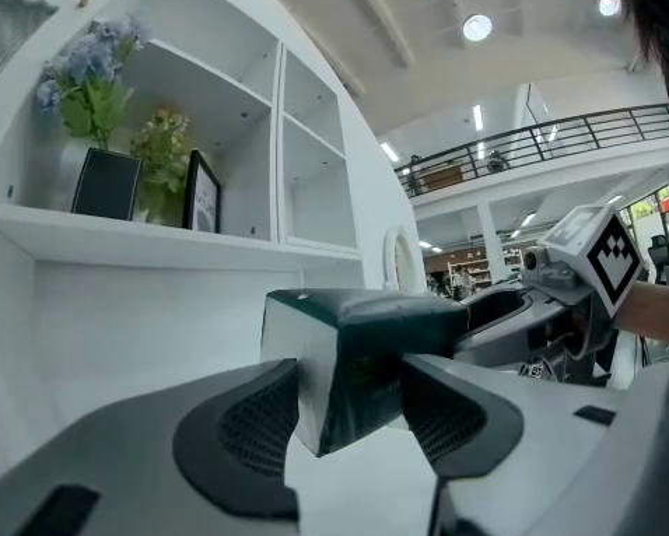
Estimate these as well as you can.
[INFO] lens-to-spot at pixel (x=354, y=224) distance: 60.7 centimetres
[INFO] the spot at pixel (x=356, y=143) range from camera: 139.1 centimetres
[INFO] depth reading for the spot at pixel (x=365, y=416): 9.4 centimetres
[INFO] depth diff the spot at pixel (x=392, y=444) - the spot at pixel (x=263, y=126): 6.8 centimetres
[INFO] the spot at pixel (x=381, y=221) compared to the spot at pixel (x=468, y=81), nearer: The spot at pixel (x=381, y=221)
